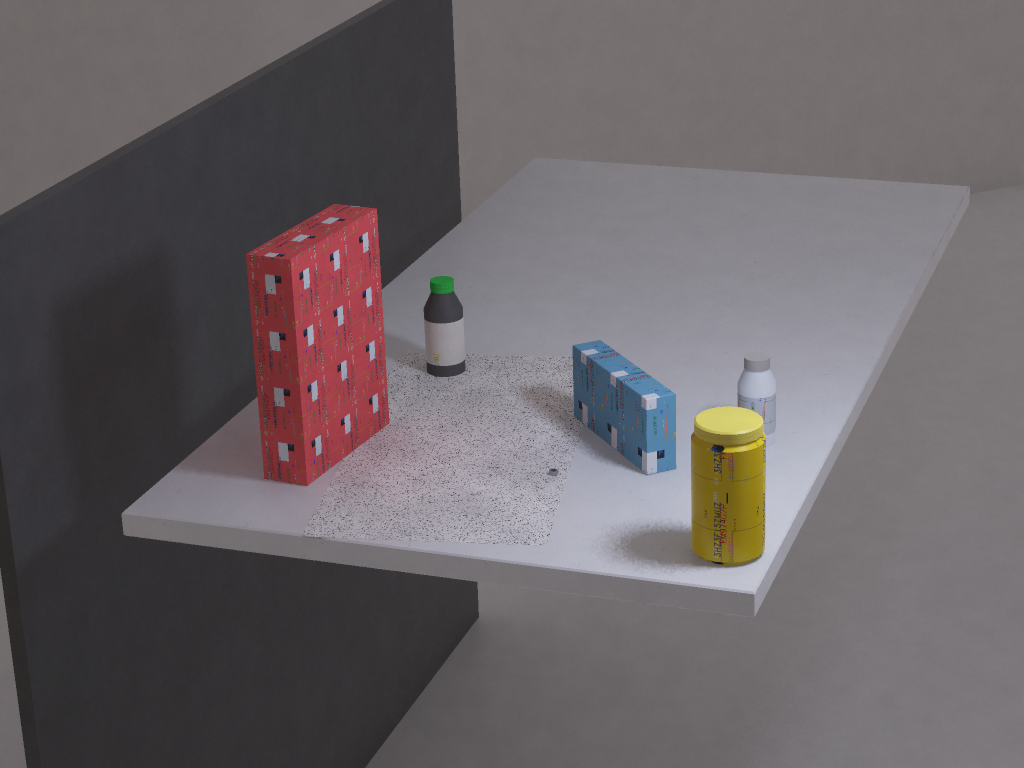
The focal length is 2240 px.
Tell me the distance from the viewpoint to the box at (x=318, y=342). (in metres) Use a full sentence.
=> Along the camera's viewing axis, the box at (x=318, y=342) is 2.49 m out.
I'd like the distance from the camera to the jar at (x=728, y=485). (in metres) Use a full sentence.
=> Relative to the camera, the jar at (x=728, y=485) sits at a depth of 2.26 m.
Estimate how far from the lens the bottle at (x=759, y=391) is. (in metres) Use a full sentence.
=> The depth of the bottle at (x=759, y=391) is 2.54 m.
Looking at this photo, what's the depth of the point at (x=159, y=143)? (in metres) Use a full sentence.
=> The distance between the camera and the point at (x=159, y=143) comes out to 2.76 m.
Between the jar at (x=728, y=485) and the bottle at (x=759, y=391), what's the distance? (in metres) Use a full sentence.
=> As the crow flies, the jar at (x=728, y=485) to the bottle at (x=759, y=391) is 0.31 m.
